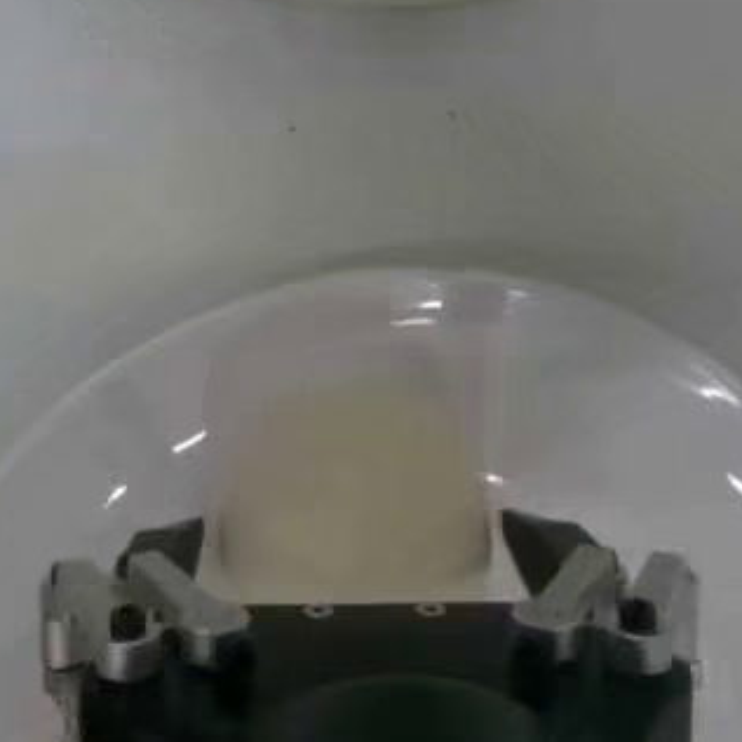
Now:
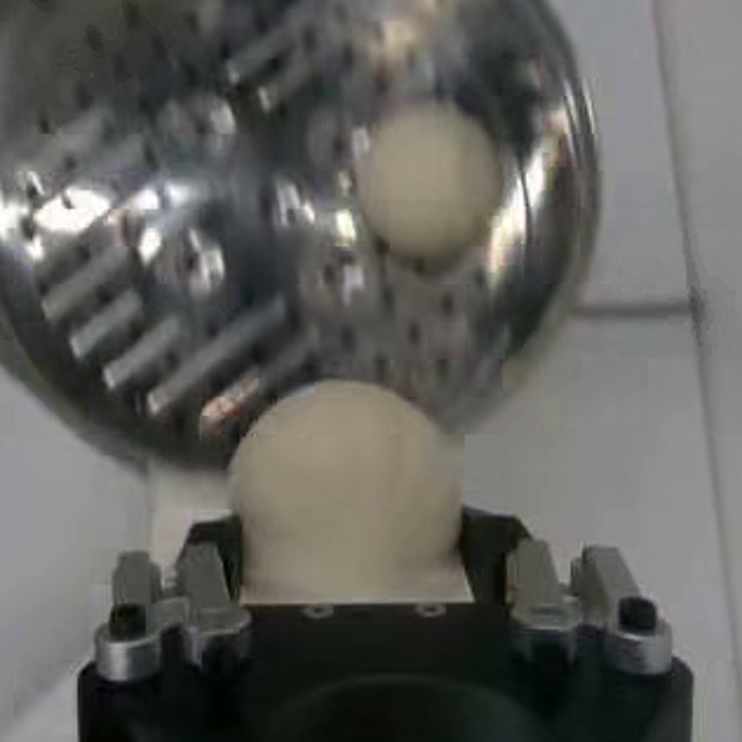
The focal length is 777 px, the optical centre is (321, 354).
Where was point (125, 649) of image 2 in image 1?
on the gripper
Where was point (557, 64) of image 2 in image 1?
out of view
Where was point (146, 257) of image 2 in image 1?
out of view
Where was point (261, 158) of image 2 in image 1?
out of view
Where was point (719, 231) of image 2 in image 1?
out of view
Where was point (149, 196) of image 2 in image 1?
out of view
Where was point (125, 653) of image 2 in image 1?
on the gripper
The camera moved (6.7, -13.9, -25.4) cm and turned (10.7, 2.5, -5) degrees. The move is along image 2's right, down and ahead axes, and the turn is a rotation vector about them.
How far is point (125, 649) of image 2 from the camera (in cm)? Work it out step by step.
In image 1: it moves with the camera, so can't triangulate
Depth ≈ 14.3 cm
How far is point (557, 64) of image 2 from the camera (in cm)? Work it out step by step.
In image 1: out of view, so can't triangulate
Depth ≈ 35.5 cm
